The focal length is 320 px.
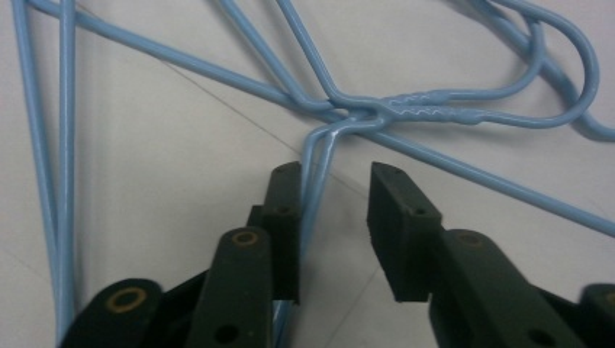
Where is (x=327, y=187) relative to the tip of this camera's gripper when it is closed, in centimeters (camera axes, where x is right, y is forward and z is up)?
(-0.1, 1.1, 0.1)

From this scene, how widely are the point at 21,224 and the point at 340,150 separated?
0.125m

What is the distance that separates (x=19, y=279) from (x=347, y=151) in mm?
133

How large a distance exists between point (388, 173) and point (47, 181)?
0.126 m

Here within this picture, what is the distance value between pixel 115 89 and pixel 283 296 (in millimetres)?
108

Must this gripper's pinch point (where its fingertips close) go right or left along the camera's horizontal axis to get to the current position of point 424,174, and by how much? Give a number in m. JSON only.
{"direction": "right", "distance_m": 0.038}

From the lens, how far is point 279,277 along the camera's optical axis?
75 mm

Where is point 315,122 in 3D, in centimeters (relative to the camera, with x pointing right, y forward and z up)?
(0.3, 12.7, 2.0)

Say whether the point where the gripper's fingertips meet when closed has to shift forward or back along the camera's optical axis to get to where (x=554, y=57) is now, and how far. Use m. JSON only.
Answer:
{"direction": "forward", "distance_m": 0.020}

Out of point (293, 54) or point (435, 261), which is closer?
point (435, 261)

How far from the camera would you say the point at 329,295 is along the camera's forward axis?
0.391 ft

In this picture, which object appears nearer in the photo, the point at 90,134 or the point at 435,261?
the point at 435,261

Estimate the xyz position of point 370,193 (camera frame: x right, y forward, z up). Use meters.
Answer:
(0.020, 0.098, -0.006)

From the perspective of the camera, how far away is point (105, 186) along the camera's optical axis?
0.122 metres

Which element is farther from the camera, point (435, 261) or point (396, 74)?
point (396, 74)

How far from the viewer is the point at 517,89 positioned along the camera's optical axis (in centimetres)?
12.8

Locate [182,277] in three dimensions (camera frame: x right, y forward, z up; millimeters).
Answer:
(-47, 119, -39)

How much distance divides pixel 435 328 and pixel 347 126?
0.077 metres

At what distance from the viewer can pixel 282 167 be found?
106 millimetres

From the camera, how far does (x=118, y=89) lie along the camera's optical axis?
12.6cm

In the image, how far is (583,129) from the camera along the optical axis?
5.07 inches

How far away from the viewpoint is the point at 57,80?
0.125m

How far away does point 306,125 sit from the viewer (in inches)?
4.97

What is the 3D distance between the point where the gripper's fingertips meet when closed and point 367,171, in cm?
2.1

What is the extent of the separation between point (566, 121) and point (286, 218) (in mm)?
127
